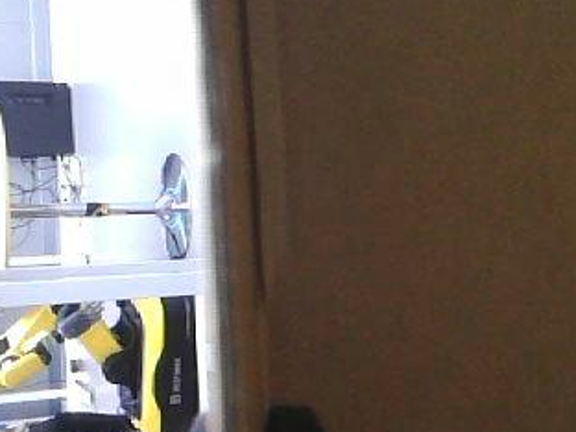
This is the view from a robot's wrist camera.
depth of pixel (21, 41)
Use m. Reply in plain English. Somewhere near 4.78 meters.
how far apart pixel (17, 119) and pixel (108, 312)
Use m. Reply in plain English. About 2.32 meters apart.
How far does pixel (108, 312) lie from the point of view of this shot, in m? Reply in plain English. That's 2.56 meters.
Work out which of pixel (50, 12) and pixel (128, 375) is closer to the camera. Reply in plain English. Pixel (128, 375) is in front.
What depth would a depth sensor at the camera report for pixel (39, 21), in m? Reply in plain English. I'd estimate 4.82 meters.
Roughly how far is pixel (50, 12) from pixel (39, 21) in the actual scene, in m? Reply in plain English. Estimated: 0.08 meters.
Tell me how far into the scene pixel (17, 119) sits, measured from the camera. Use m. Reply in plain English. 4.58 meters or so.
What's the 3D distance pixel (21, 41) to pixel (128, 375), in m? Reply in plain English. I get 2.84 meters.
